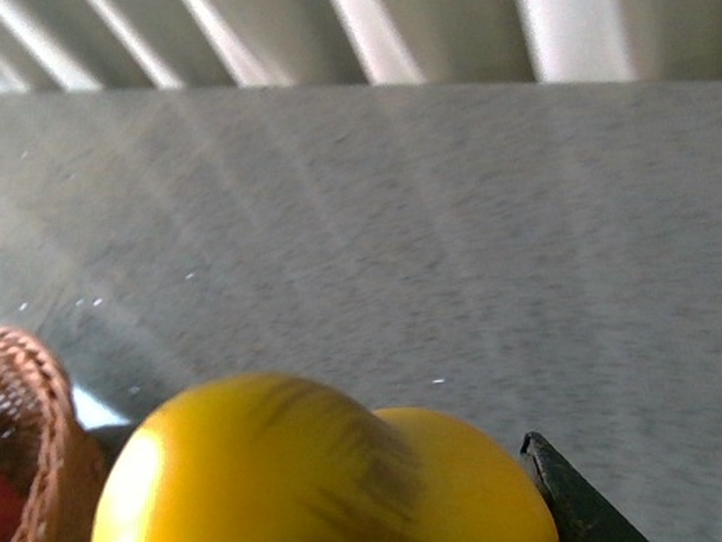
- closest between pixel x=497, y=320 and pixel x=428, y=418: pixel x=428, y=418
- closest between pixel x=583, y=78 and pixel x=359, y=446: pixel x=359, y=446
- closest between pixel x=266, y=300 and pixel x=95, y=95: pixel x=266, y=300
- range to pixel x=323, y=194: 471 mm
